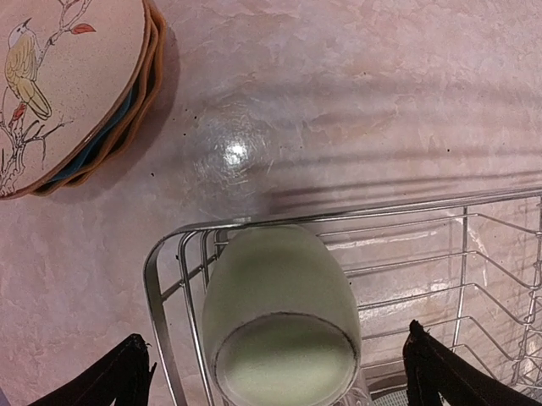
the rack @ (450, 262) approach-axis distance ahead of gripper ... 12.4 cm
lateral correction for the rack @ (450, 262) ... right by 16.2 cm
